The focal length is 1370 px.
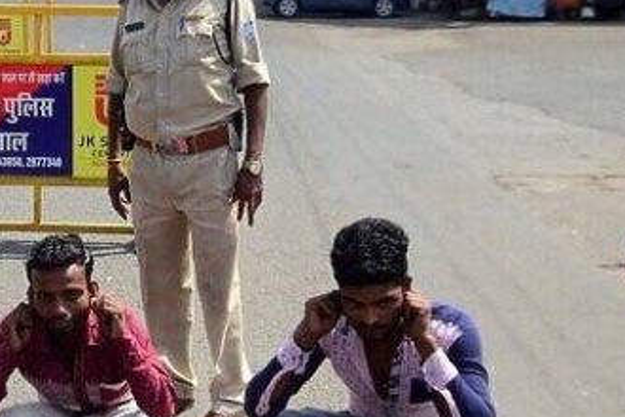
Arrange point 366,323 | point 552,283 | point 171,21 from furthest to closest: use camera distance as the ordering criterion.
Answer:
1. point 552,283
2. point 171,21
3. point 366,323

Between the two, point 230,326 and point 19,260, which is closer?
point 230,326

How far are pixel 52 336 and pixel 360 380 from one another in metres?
0.96

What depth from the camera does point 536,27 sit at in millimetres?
31518

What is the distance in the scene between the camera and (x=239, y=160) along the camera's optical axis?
17.0ft

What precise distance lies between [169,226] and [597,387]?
79.1 inches

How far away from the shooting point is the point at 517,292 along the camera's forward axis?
296 inches

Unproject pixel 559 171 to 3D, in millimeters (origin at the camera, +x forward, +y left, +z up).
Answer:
(11717, -2057, 308)

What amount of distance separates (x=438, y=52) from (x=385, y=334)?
21275mm

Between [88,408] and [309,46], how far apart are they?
71.0 feet

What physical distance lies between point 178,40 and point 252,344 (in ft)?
6.32

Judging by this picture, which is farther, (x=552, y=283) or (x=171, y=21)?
(x=552, y=283)

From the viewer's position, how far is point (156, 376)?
13.6ft

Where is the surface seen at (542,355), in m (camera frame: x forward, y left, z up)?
(6.36, -1.04, -0.67)

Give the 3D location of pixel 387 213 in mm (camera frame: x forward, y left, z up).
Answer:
(9637, -516, -34)

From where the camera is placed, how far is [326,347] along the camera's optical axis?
4.01 meters

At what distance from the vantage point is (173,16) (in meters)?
4.89

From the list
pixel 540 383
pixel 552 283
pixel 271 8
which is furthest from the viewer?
pixel 271 8

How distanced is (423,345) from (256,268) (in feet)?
13.9

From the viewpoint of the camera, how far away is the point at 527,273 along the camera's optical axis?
26.3 ft

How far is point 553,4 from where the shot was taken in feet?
113

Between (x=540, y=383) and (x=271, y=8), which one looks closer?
(x=540, y=383)

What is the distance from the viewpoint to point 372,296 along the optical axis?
12.0 ft
